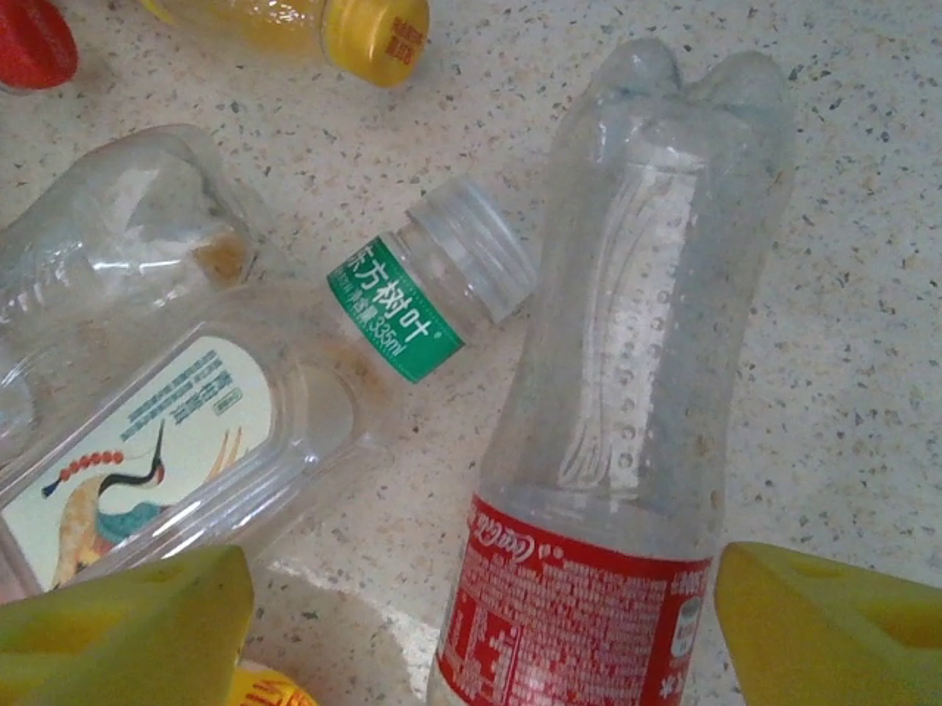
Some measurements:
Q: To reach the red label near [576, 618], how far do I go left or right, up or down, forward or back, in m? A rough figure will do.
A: 0.02 to the right / 0.03 down / 0.02 forward
